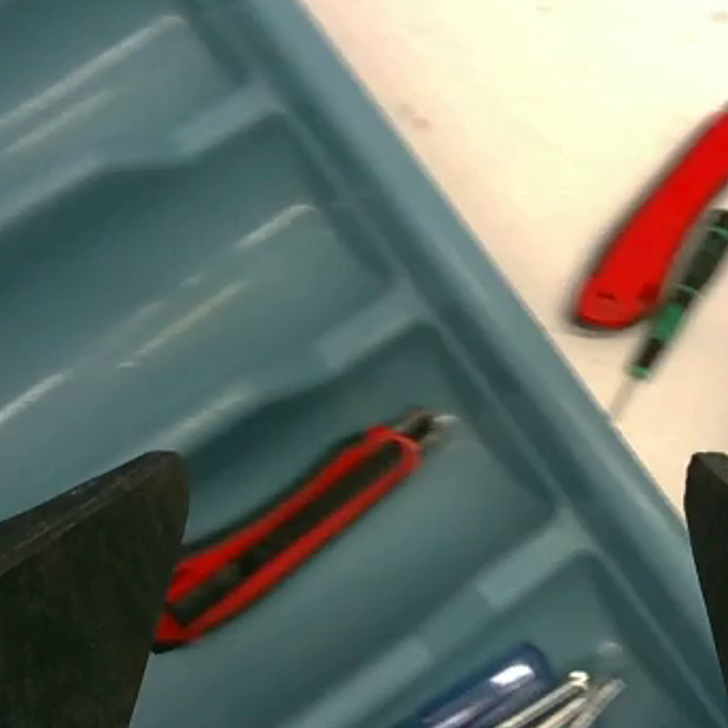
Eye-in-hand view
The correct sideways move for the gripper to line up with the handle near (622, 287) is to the right.
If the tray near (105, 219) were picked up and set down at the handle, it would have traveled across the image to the right.
